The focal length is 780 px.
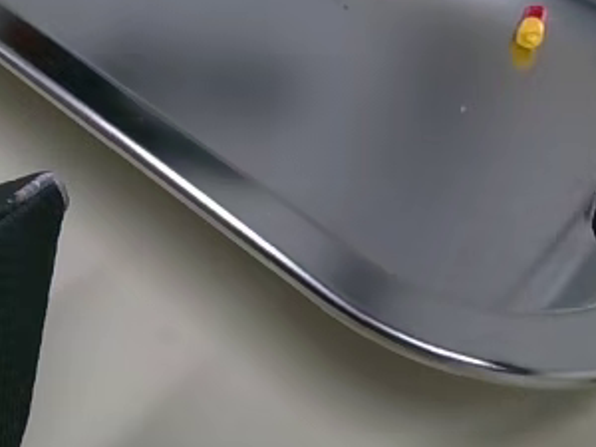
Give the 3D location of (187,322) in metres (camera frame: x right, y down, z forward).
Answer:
(-0.020, 0.018, 0.140)

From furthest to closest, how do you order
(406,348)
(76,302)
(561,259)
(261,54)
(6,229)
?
(261,54)
(561,259)
(76,302)
(406,348)
(6,229)

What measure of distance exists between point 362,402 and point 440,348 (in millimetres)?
25

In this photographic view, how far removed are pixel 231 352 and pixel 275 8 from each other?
0.380ft

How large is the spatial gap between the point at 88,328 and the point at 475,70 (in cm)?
13.0

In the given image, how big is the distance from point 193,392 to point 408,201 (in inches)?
2.58

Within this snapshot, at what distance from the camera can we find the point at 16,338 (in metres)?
0.09

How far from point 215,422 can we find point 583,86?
0.478 ft

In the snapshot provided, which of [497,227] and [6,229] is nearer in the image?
[6,229]

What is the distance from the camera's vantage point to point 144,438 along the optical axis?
0.406 feet

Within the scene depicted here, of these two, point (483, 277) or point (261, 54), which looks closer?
point (483, 277)

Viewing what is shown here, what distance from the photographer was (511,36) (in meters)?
0.23

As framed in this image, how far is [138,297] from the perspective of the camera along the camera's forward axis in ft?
0.46

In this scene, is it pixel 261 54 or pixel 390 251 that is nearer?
pixel 390 251

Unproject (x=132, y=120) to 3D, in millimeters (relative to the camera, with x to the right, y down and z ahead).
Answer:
(-30, -19, 138)

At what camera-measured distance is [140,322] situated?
138 millimetres

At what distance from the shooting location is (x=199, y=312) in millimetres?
141

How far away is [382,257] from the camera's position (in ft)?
0.51

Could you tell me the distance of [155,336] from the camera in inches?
5.38

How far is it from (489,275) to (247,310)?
0.05 metres

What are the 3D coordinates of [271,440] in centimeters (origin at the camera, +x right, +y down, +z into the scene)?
(-0.4, 3.4, 12.8)

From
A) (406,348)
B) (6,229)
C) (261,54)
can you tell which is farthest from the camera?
(261,54)

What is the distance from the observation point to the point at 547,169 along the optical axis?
188 millimetres
